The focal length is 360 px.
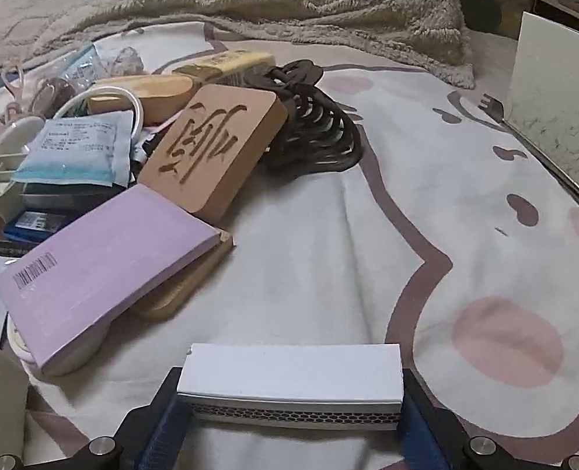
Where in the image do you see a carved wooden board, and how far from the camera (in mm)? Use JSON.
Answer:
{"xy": [213, 150], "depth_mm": 175}

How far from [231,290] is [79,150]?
12.8 cm

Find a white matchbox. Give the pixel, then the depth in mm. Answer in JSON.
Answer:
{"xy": [289, 382], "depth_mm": 96}

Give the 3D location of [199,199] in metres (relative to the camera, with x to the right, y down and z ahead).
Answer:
(-0.042, -0.017, 0.165)

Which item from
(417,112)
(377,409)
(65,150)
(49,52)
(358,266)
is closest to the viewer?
(377,409)

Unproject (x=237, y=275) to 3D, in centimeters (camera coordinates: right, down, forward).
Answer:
(-2.2, 1.7, 15.2)

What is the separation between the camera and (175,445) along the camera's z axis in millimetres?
84

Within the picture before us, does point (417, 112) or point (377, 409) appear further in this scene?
point (417, 112)

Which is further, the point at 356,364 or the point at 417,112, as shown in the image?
the point at 417,112

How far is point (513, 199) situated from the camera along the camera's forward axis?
0.594 ft

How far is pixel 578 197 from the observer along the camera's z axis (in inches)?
8.10

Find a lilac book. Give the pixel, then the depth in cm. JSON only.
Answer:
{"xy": [108, 272], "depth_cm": 13.4}

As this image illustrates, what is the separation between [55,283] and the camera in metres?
0.126

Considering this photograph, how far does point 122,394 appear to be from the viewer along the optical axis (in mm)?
112

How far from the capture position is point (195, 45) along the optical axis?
1.200ft

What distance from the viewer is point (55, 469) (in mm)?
58

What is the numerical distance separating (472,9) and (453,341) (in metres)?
0.727

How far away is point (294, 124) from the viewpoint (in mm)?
191

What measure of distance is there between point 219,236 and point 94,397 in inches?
3.38

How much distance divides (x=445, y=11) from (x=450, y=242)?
32.9 cm
